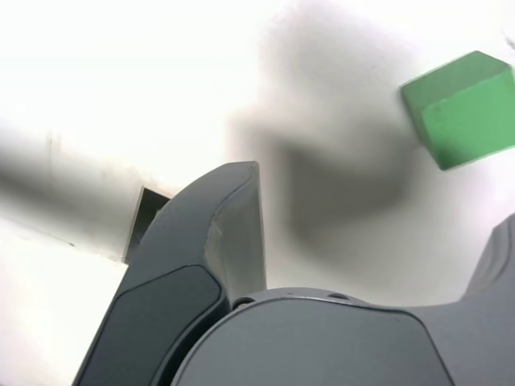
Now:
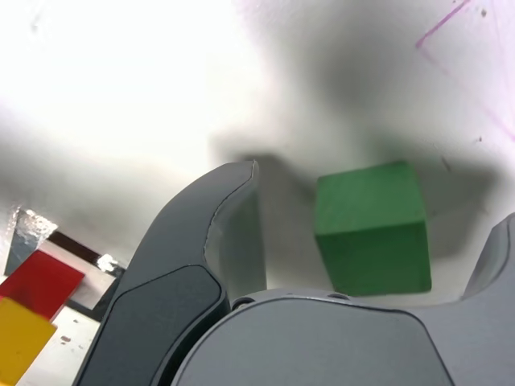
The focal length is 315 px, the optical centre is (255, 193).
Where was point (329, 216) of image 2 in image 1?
[428, 97]
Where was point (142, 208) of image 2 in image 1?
[252, 158]
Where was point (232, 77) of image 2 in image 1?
[327, 16]
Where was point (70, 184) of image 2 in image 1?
[191, 151]
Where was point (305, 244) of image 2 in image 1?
[396, 157]
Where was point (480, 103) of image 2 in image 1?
out of view
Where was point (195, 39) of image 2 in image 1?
out of view
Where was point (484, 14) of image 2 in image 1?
out of view
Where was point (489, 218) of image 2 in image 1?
out of view
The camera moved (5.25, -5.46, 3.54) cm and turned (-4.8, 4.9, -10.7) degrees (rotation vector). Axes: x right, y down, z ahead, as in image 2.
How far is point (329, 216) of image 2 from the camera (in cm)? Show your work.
Same point in image 1: (428, 97)
Lens distortion: small
Without the rotation = (428, 97) rotated by (4.8, -4.9, 10.7) degrees = (415, 104)
Shift in y = 104 - 216 = -112 px
Pixels from centre = 104 - 193 = -89 px
Depth = (focal length * move down - pixels from centre * move ahead) / shift = (315 * (-5.46) - (-89) * 3.54) / (-112) = (-1719.9 - (-315.06)) / (-112) = -1404.84 / (-112) = 12.5 cm
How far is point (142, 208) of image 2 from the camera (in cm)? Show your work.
Same point in image 1: (252, 158)
Lens distortion: small
Without the rotation = (252, 158) rotated by (4.8, -4.9, 10.7) degrees = (234, 128)
Shift in x = 234 - 142 = 92 px
Pixels from centre = 234 - 255 = -21 px
Depth = (focal length * move right - pixels from centre * move ahead) / shift = (315 * 5.25 - (-21) * 3.54) / 92 = (1653.75 - (-74.34)) / 92 = 1728.09 / 92 = 18.8 cm
